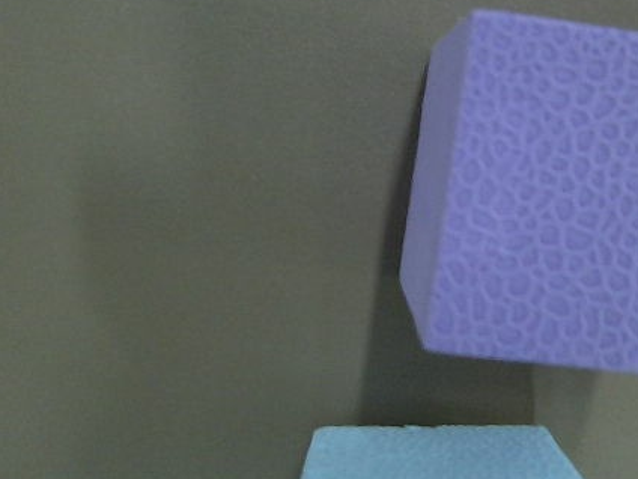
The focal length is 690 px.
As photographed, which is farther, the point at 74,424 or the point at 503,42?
the point at 74,424

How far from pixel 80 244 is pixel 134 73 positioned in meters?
0.046

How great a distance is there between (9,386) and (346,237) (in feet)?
0.316

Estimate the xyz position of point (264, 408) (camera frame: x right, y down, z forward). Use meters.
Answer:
(-0.014, 0.045, 0.192)

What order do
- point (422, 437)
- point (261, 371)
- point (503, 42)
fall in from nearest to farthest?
point (503, 42)
point (422, 437)
point (261, 371)

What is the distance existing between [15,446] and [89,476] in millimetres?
21

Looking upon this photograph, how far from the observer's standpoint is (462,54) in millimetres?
120

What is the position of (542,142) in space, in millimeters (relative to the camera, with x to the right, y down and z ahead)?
(39, -17, 117)

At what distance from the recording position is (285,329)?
18.7 cm

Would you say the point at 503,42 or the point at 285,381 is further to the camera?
the point at 285,381

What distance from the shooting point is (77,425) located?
0.194 meters

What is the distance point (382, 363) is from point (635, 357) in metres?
0.078

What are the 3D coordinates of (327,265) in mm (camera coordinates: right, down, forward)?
(2, 7, 184)

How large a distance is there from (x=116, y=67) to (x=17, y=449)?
104 millimetres

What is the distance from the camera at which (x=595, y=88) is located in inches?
4.52

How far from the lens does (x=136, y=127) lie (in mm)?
179

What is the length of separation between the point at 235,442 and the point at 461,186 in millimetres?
108

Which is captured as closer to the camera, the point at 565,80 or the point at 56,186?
the point at 565,80

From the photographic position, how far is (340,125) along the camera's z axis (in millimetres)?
177

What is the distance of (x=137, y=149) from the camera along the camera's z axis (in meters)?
0.180

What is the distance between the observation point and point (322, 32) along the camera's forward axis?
6.81 inches

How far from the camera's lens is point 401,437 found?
0.549ft

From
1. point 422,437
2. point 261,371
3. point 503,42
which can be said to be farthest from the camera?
point 261,371
